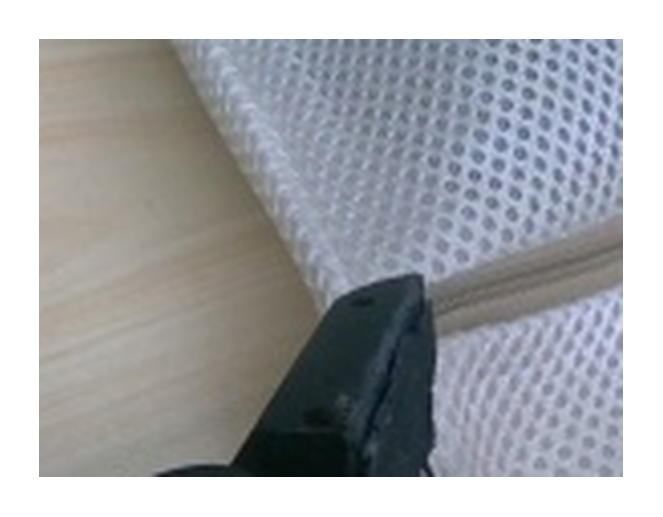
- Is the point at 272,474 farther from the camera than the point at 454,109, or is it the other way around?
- The point at 454,109.
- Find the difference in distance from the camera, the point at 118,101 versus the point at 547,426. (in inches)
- 3.8in.
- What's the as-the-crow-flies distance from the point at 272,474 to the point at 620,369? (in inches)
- 3.9in.
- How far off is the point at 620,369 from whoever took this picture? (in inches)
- 6.1in.
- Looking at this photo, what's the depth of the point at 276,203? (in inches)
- 6.9in.
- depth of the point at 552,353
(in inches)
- 6.1in.
